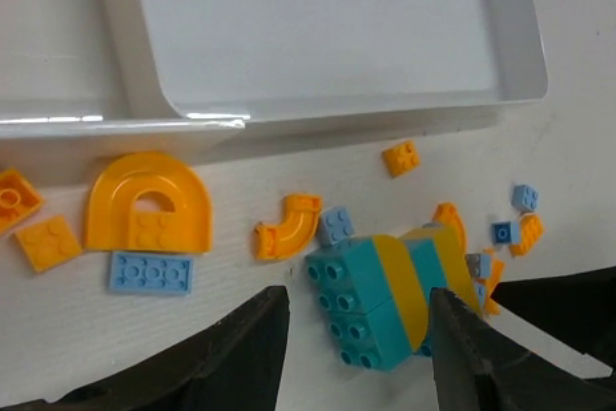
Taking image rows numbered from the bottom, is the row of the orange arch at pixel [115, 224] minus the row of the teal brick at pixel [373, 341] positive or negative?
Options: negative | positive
positive
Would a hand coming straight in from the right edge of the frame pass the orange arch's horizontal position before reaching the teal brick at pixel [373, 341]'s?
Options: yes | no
no
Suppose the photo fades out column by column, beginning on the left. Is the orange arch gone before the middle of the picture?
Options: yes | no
yes
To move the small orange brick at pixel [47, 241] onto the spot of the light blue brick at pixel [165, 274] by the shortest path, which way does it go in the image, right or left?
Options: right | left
right
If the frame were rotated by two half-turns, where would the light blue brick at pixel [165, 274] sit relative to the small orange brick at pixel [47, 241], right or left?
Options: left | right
right
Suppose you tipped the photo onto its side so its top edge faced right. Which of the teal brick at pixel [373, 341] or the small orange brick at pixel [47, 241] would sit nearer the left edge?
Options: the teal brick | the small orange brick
the teal brick
